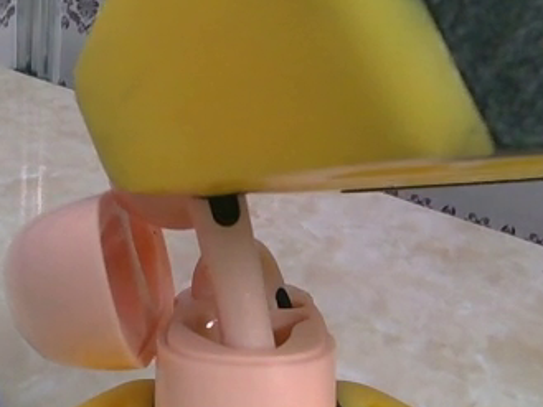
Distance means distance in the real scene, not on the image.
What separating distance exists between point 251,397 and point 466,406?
1.097ft

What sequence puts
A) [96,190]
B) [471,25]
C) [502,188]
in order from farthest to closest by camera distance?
1. [502,188]
2. [96,190]
3. [471,25]

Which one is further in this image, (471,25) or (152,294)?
(152,294)

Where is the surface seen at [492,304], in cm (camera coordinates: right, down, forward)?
(15.5, 7.0, 46.5)

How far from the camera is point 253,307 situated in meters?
0.067

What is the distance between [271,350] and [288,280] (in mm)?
376

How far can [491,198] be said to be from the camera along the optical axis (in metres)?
0.645

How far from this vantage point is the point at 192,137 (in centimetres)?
5.7

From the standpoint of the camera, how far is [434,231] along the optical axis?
0.544m

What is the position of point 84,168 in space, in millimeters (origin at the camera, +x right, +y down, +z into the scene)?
(-154, -29, 528)

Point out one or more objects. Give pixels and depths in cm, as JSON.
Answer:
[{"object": "pink earbud", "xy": [238, 280], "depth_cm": 6.7}]

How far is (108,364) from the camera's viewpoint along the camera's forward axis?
7.4 centimetres

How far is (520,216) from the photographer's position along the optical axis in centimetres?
64.1

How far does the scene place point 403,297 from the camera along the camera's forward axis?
0.450 metres

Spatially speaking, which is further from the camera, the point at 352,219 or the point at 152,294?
the point at 352,219

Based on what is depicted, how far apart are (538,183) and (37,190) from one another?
45.2cm

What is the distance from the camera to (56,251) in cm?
7.1

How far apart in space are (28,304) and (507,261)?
1.643 ft
